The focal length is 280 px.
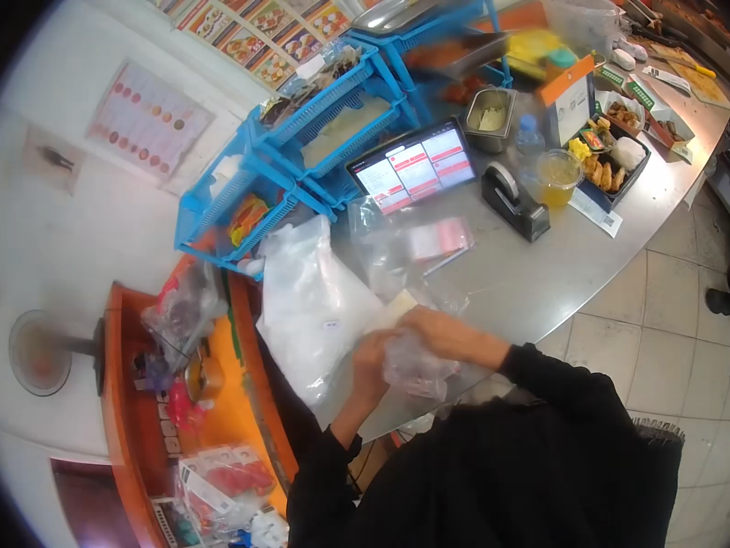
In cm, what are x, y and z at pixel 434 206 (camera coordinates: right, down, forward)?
(15.6, -15.3, 60.7)

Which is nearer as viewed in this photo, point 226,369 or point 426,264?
point 426,264

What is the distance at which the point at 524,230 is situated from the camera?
1.564 ft

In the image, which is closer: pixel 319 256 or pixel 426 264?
pixel 426 264

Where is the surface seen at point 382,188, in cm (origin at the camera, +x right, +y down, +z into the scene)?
(3.6, -19.1, 61.2)

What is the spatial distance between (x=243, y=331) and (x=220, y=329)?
0.137 metres

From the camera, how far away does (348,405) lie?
37.0 centimetres

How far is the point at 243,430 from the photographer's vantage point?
0.818m

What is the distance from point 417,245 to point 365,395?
0.335 meters

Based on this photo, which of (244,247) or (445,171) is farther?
(244,247)

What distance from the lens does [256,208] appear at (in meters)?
0.677

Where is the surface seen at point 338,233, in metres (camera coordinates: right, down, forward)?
(-0.070, -0.105, 0.731)

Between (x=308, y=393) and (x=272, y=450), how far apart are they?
282 millimetres

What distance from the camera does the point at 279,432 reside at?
2.428 ft

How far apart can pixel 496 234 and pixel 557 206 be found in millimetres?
153

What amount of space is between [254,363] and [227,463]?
0.351m

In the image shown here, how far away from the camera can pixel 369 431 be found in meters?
0.483

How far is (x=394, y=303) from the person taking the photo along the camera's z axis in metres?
0.470

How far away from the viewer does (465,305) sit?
514 millimetres

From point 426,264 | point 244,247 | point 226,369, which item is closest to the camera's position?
point 426,264

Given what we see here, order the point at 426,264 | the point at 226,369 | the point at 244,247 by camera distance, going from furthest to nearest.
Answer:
the point at 226,369
the point at 244,247
the point at 426,264

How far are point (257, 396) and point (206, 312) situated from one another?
324 mm

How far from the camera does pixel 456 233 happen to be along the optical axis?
554mm
